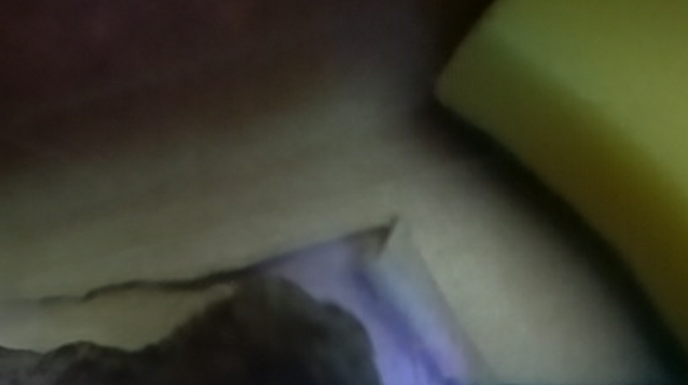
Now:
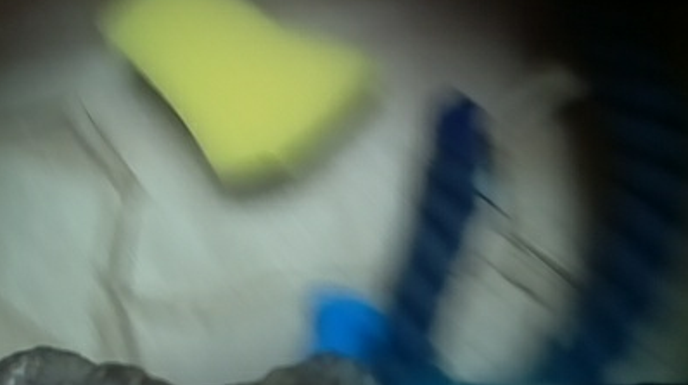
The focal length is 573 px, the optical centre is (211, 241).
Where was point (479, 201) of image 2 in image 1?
out of view
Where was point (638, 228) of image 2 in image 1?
out of view
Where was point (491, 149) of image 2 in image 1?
out of view
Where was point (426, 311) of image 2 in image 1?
out of view
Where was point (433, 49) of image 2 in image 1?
out of view
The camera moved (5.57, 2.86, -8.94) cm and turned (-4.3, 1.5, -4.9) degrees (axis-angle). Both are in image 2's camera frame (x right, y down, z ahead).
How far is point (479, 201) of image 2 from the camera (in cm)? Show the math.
In image 1: out of view, so can't triangulate
Estimated depth ≈ 14.2 cm
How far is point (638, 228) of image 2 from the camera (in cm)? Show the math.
In image 1: out of view, so can't triangulate
Estimated depth ≈ 12.3 cm
